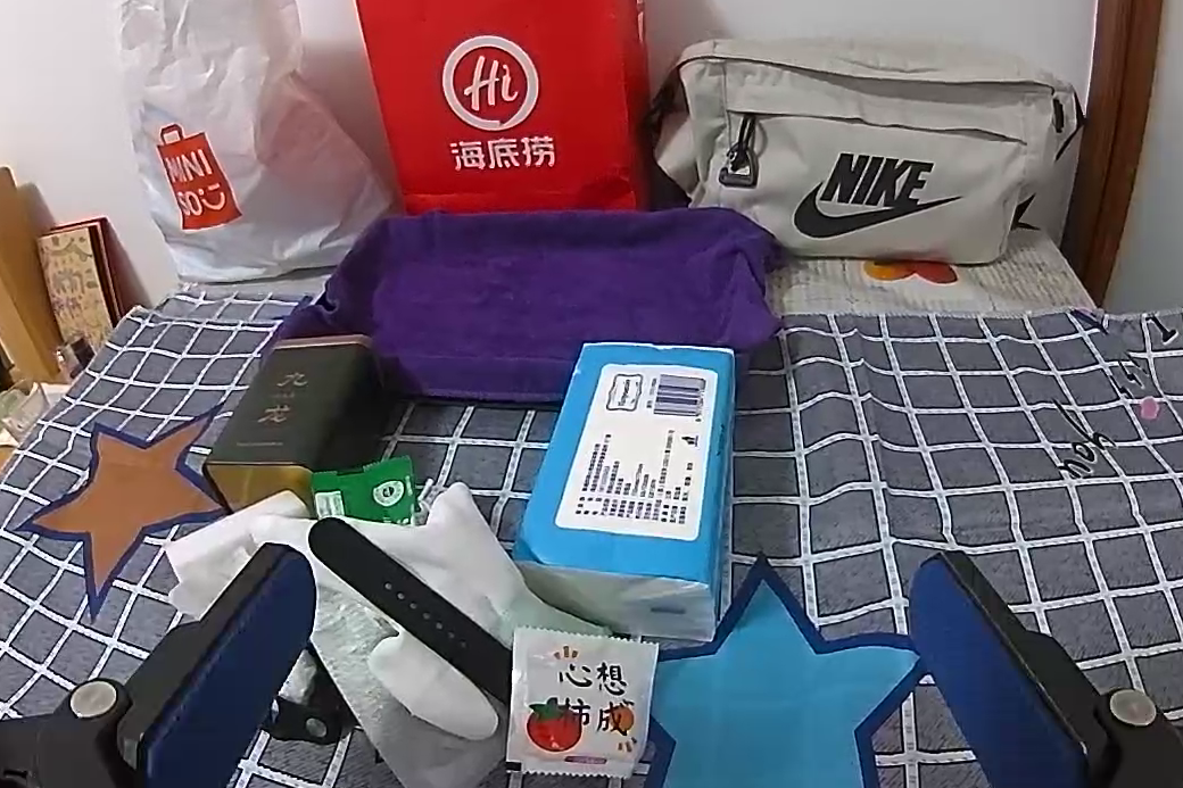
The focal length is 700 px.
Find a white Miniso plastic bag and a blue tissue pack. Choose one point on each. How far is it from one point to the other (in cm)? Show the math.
White Miniso plastic bag: pixel (255, 180), depth ≈ 54.0 cm
Blue tissue pack: pixel (628, 513), depth ≈ 30.8 cm
Gap across the image ≈ 38.8 cm
Depth gap = 54.0 − 30.8 = 23.2 cm
Distance = √(gap across the image² + depth gap²) = √(38.8² + 23.2²) = 45.2 cm
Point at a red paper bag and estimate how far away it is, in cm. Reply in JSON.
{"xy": [507, 51], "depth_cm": 53.6}
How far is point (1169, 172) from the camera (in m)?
0.514
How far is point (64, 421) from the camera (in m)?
0.463
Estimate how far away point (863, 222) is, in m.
0.551
